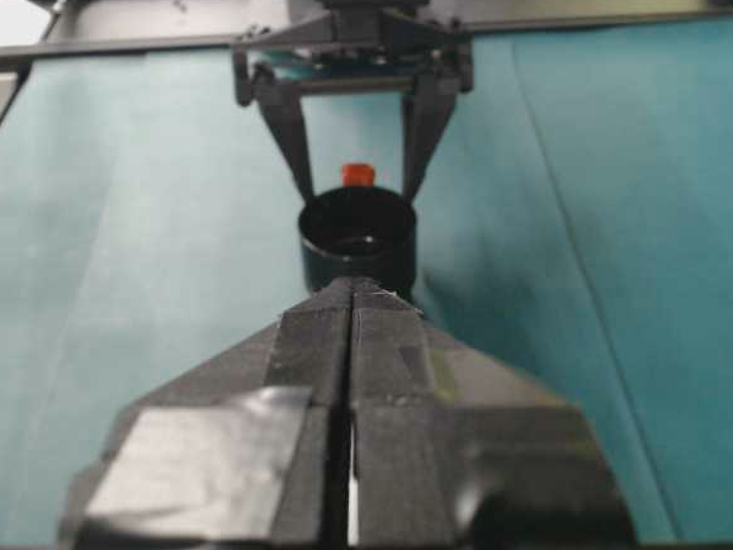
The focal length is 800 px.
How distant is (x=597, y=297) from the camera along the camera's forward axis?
1.624ft

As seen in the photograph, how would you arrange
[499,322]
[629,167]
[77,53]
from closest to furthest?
1. [499,322]
2. [629,167]
3. [77,53]

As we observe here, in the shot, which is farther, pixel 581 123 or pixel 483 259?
pixel 581 123

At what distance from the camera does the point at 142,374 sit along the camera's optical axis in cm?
46.5

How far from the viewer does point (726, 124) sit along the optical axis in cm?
63.9

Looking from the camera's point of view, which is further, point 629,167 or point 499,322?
point 629,167

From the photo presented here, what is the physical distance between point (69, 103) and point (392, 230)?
1.240ft

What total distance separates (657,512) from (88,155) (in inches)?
19.75

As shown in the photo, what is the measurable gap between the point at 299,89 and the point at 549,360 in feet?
0.690

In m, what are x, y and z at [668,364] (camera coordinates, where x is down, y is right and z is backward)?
(0.052, 0.175, -0.451)

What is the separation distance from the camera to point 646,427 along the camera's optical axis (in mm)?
419

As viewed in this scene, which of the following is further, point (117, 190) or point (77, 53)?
point (77, 53)

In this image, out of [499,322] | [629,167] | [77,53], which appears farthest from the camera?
[77,53]

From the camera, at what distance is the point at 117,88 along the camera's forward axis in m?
0.727

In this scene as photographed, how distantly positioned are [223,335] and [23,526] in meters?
0.154

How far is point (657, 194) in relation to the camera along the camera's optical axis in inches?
22.53

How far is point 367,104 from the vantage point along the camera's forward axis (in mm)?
685

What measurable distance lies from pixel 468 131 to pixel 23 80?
0.427 metres

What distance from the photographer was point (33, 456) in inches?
16.74

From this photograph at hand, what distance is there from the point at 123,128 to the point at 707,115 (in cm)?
48.6

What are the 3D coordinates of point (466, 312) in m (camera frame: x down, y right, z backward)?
(0.023, 0.061, -0.491)

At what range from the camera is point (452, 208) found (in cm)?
57.0

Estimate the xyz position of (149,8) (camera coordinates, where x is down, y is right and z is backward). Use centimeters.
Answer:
(-28.6, -23.3, -86.1)
